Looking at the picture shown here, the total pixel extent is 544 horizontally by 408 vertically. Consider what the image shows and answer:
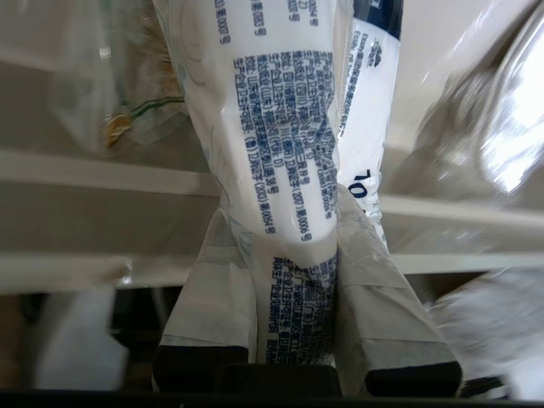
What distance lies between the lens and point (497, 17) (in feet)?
1.608

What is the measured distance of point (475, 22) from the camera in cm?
48.6

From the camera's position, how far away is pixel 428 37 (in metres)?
0.465

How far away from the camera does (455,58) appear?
50.3cm

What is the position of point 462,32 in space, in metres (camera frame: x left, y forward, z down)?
(-0.246, 0.486, -0.221)

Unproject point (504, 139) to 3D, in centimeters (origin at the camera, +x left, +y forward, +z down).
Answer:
(-29.3, 47.7, -8.2)

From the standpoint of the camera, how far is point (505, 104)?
474mm

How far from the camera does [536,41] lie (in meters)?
0.472

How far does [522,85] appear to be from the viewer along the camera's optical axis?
480 mm

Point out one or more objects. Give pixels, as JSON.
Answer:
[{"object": "pack", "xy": [281, 141]}]

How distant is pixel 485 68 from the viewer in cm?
48.6
